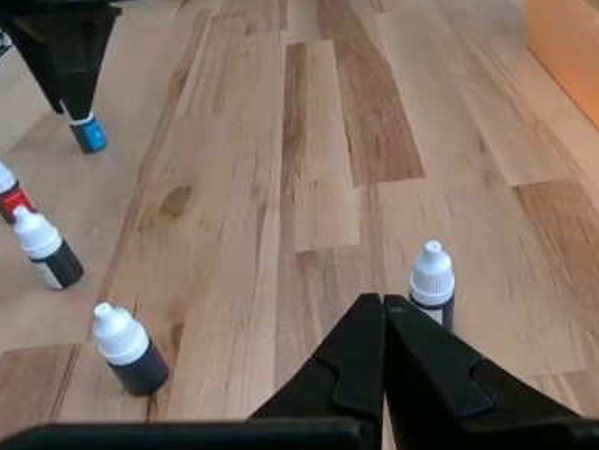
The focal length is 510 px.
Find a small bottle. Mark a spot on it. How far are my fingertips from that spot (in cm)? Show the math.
Where the fingertips would meet: pixel (382, 314), depth ≈ 10.9 cm
Small bottle: pixel (131, 352), depth ≈ 19.6 cm
Forward = object depth - fingertip depth = 19.6 - 10.9 = 8.7 cm
Right of the fingertips ≈ -8.8 cm
Down from the fingertips ≈ 3.0 cm
Straight-line distance = sqrt(forward^2 + right^2 + down^2) = sqrt(8.7^2 + (-8.8)^2 + 3.0^2) = 12.7 cm
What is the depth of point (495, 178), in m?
0.294
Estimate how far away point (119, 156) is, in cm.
36.2
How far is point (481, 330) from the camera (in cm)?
21.8
